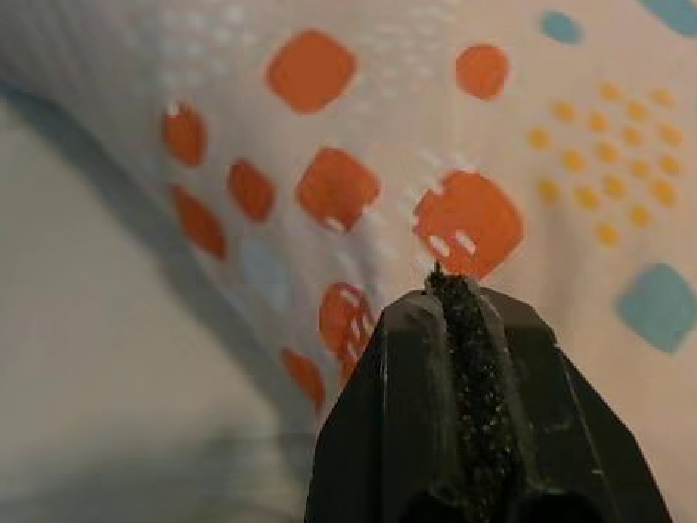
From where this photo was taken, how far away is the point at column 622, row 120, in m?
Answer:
0.188 m.
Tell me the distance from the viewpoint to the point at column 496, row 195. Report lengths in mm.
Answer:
185 mm.
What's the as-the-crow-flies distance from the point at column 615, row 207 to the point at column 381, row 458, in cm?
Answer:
14.7 cm.
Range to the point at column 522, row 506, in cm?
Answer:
6.0 cm.
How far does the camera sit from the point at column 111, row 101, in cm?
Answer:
25.8 cm.
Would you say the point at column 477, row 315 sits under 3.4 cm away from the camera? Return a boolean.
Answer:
False
